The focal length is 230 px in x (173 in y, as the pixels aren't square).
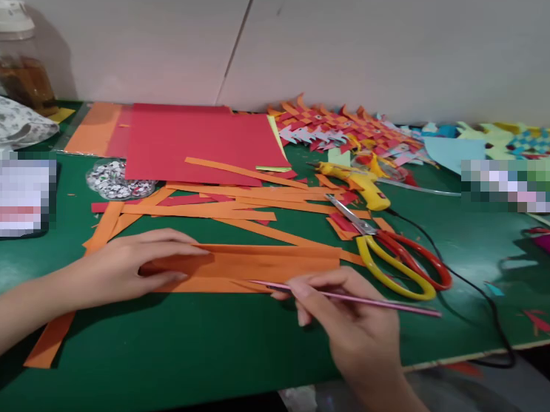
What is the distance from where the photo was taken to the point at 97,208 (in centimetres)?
23.2

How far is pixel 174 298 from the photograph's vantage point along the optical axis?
21.5 centimetres

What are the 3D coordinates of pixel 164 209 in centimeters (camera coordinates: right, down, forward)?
(-13.9, 0.8, 27.5)

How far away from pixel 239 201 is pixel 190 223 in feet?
0.29

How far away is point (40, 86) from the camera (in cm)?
26.2

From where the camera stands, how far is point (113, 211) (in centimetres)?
23.8

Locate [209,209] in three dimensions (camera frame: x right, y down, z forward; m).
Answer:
(-0.085, 0.007, 0.307)

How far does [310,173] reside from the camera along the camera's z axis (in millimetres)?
460

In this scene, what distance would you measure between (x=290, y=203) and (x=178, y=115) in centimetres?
32.3

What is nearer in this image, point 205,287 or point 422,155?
point 205,287

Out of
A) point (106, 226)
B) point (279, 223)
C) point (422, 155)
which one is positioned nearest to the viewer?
point (106, 226)

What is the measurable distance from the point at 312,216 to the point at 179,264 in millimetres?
220

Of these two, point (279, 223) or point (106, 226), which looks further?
point (279, 223)

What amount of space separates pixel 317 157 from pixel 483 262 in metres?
0.31

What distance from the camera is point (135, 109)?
0.40m

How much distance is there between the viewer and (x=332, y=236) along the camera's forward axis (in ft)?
1.20

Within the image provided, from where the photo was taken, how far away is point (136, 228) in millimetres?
241

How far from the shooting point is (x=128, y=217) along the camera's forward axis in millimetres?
244

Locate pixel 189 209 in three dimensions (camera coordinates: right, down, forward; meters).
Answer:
(-0.110, 0.006, 0.292)

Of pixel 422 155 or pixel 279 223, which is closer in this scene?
pixel 279 223

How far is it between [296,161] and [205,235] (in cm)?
28.1

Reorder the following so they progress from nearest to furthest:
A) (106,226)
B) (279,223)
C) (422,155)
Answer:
(106,226) < (279,223) < (422,155)

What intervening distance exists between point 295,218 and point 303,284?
0.17 m
